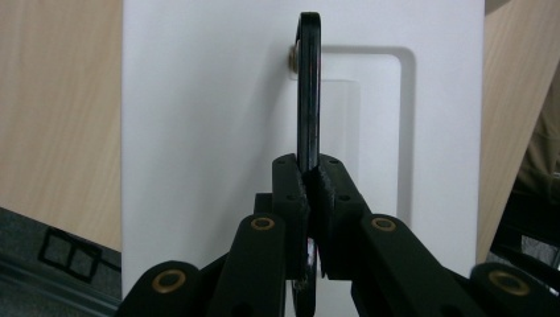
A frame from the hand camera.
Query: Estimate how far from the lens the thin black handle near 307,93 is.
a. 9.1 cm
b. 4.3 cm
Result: a
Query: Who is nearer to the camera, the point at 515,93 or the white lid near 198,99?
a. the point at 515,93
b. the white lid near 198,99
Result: b
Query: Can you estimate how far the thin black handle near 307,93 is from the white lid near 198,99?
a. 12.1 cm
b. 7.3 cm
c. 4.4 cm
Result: b
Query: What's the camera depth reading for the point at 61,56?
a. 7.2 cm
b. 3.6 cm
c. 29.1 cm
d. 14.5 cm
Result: c
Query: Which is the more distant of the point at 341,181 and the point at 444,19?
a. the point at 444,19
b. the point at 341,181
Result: a
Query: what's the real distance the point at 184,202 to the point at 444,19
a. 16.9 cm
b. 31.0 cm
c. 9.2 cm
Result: a
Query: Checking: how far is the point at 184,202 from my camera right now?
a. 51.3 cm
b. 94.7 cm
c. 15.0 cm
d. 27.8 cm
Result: c
